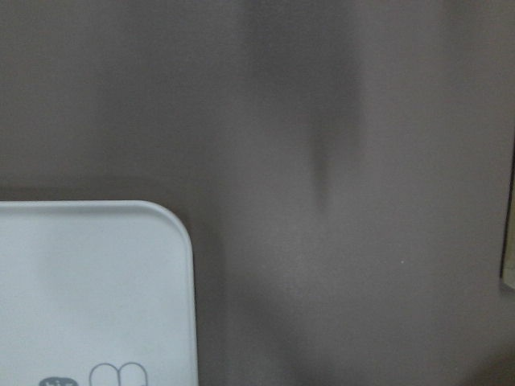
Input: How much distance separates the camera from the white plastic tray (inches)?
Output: 10.1 inches
